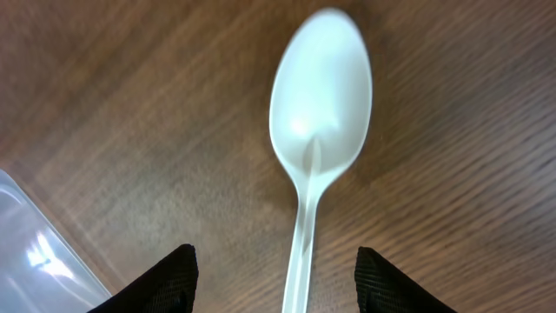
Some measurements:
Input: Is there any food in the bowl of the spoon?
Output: No, the bowl of the spoon is empty.
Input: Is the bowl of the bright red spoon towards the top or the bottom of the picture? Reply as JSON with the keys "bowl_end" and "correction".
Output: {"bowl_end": "top", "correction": "The spoon is white, not red."}
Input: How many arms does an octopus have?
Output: An octopus has eight arms.
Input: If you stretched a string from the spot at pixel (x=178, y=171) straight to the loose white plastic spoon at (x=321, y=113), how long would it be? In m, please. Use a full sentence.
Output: Between the spot at pixel (x=178, y=171) and the loose white plastic spoon at (x=321, y=113), the distance is 0.071 meters.
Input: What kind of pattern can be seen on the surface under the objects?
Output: Streaky wood grain
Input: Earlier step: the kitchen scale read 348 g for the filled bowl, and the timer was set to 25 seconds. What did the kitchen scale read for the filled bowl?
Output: The kitchen scale read 348 g.
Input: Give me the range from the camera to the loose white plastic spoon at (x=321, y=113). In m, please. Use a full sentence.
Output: The loose white plastic spoon at (x=321, y=113) has a depth from the camera of 0.110 meters.
